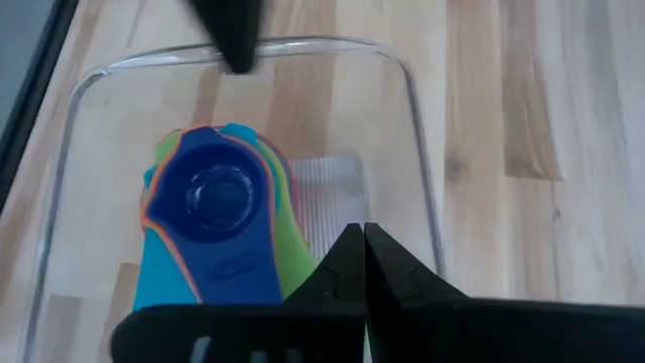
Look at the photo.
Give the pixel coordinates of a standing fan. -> Not in the image.
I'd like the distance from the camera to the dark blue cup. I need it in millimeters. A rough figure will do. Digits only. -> 168
